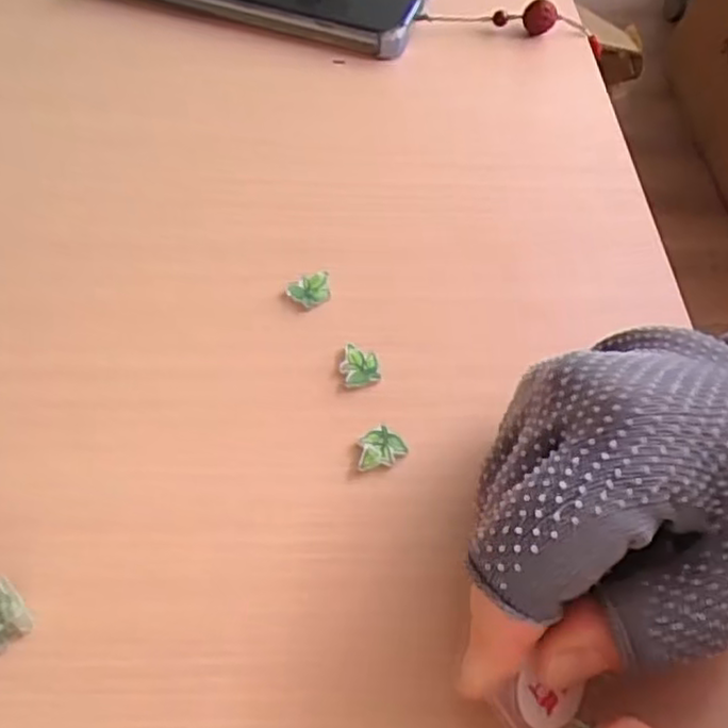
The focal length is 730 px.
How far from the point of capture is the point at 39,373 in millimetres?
247

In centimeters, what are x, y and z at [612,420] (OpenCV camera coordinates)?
(5.4, 1.2, 16.0)

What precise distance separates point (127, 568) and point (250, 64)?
0.812ft

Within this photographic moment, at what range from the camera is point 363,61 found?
361 mm

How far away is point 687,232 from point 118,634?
1319mm

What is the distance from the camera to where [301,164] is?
31.1 cm

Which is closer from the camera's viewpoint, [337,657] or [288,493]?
[337,657]

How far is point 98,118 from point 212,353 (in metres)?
0.146

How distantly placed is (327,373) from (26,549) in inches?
4.19

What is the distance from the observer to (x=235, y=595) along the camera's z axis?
8.12 inches

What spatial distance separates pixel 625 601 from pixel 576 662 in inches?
0.74

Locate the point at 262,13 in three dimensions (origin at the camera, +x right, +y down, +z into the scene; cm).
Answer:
(-5.0, -17.4, 36.5)

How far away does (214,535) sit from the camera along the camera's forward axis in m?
0.216

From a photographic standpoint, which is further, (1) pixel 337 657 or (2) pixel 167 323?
(2) pixel 167 323

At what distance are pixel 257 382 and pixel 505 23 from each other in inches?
9.66

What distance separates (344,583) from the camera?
8.23 inches

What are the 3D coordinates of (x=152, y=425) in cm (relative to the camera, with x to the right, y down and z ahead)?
(-6.8, 2.0, 23.6)

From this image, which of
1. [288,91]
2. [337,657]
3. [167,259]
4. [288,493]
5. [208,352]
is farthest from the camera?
[288,91]

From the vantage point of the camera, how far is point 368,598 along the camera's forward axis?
0.207m

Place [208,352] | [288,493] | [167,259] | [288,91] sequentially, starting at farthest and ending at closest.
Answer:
1. [288,91]
2. [167,259]
3. [208,352]
4. [288,493]

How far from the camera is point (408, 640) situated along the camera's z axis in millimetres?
202

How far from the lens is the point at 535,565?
0.154 meters

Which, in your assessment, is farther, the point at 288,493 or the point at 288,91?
the point at 288,91
